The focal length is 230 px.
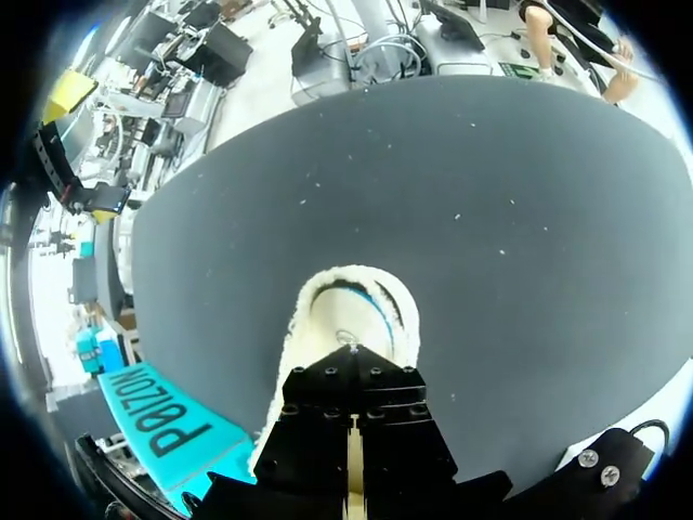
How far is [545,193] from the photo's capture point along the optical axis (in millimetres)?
118

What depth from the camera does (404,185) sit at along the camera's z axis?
0.15 meters

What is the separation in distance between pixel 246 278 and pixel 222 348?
0.321 ft

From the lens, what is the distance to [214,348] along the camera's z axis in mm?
226

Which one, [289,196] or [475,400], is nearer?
[475,400]

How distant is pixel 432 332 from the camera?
14.9 centimetres

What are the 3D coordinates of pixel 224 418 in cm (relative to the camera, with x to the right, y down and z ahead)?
(-19.0, 21.6, 23.5)

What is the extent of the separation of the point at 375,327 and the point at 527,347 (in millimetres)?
117

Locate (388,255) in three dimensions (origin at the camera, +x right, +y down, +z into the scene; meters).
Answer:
(0.022, -0.009, 0.158)

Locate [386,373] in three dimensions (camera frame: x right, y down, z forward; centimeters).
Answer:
(1.3, 4.5, 9.1)

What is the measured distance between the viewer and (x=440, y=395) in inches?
5.79

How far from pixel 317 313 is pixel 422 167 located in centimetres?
12.3

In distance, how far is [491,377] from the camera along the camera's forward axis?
13.5 cm

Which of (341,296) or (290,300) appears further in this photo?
(290,300)

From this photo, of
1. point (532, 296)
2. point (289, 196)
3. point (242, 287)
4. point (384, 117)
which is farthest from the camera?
point (242, 287)

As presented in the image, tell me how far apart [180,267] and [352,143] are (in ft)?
0.90

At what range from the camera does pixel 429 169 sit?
0.481 ft

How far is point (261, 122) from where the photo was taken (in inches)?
7.78

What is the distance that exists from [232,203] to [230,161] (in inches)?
2.16

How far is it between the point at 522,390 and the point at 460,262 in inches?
4.62

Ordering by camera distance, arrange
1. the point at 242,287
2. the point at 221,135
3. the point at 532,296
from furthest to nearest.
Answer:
the point at 221,135, the point at 242,287, the point at 532,296

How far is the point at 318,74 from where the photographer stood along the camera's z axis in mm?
636

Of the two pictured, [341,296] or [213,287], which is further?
[213,287]
